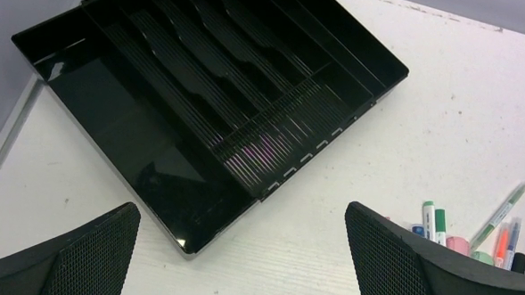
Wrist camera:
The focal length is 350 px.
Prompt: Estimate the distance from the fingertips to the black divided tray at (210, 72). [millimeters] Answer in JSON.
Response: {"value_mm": 351}

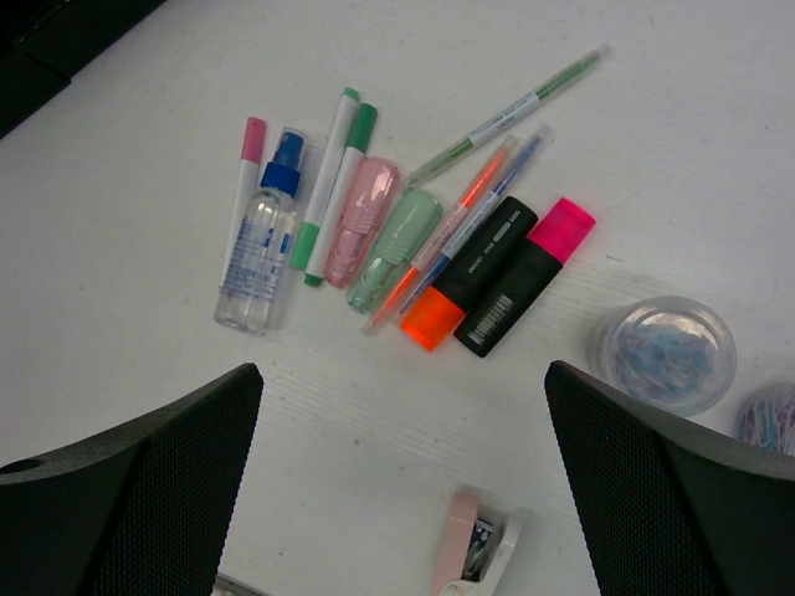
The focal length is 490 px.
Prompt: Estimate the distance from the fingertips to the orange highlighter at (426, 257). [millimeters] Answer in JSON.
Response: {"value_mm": 161}

